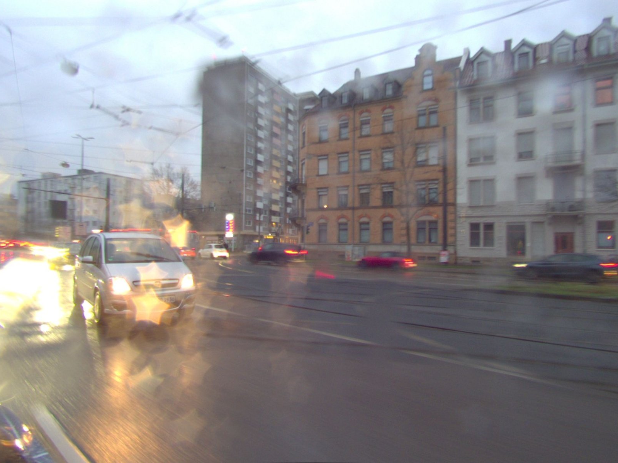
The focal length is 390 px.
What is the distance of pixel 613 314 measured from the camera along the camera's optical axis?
341 inches

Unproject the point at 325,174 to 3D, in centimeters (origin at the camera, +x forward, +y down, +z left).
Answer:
(4014, -572, -179)

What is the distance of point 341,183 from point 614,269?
24.7 m

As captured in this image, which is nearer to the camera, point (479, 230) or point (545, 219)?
point (545, 219)

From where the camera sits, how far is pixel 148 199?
56.5 metres

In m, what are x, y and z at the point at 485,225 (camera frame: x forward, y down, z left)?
(32.17, -0.47, -14.89)

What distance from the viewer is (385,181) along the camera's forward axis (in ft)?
120

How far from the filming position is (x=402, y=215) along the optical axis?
35555mm

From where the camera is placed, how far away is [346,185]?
38717mm

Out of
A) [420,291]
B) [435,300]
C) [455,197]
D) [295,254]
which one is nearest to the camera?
[435,300]

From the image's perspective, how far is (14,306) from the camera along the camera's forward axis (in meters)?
8.63

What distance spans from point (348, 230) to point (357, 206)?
2.49 meters

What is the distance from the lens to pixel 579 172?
2886 cm

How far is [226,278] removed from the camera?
16.9 m

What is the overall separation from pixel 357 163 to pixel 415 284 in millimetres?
24683

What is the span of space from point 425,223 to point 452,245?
3.14 metres

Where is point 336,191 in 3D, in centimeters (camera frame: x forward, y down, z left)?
(3925, -395, -287)

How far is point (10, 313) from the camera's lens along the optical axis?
7833 mm

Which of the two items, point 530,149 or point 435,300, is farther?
point 530,149

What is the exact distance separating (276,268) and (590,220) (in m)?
23.5

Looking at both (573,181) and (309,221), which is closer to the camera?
(573,181)

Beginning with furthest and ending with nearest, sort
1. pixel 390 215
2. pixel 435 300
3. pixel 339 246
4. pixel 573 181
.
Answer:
pixel 339 246 > pixel 390 215 > pixel 573 181 > pixel 435 300

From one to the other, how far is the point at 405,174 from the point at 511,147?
8.93 metres
